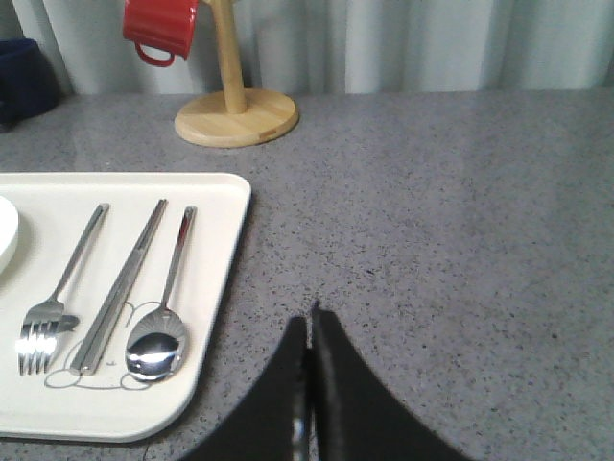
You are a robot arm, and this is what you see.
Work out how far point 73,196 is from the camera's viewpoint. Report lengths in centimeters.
45.4cm
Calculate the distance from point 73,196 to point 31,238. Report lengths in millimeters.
63mm
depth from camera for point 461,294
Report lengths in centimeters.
33.3cm
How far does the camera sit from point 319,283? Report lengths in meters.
0.349m
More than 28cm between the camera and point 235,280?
yes
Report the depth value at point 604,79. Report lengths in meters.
0.612m
